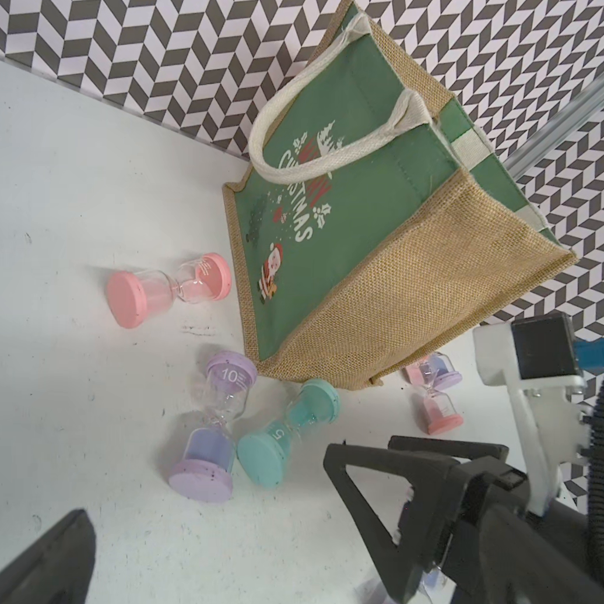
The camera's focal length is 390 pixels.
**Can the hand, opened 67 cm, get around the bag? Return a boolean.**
True

